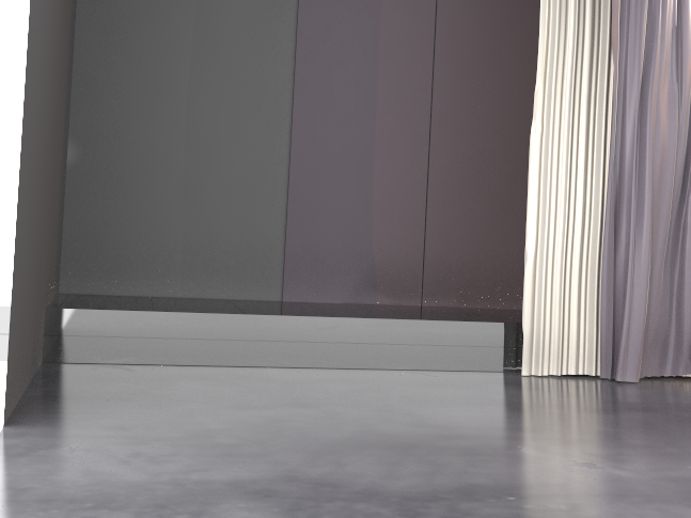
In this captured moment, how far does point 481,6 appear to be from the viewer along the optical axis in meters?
6.73

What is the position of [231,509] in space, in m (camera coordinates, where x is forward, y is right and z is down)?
(2.72, -0.32, 0.71)

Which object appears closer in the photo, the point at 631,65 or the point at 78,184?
the point at 631,65

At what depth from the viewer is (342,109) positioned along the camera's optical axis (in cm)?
653

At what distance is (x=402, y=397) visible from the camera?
4.70m

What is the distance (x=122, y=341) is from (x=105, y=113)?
172cm

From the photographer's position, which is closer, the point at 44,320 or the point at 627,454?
the point at 627,454

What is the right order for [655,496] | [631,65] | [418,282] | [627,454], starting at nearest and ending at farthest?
1. [655,496]
2. [627,454]
3. [631,65]
4. [418,282]

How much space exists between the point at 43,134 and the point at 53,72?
1.68ft

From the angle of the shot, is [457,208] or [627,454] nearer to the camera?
[627,454]

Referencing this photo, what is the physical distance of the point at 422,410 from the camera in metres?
4.39

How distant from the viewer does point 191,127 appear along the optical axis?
20.8ft

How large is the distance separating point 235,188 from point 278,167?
0.33 m

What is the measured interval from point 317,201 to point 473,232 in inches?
45.7

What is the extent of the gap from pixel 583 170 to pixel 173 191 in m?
2.67

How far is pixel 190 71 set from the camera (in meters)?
6.31

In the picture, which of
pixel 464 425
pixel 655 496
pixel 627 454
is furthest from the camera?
pixel 464 425

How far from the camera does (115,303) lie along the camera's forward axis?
5643 millimetres

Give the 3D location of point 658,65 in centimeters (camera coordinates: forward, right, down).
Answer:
(560, 187, -115)

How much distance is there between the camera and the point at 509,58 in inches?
268

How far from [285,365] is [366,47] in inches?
94.4

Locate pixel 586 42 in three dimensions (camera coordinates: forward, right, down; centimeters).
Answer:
(568, 146, -131)

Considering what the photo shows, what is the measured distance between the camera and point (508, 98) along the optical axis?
6.81 m
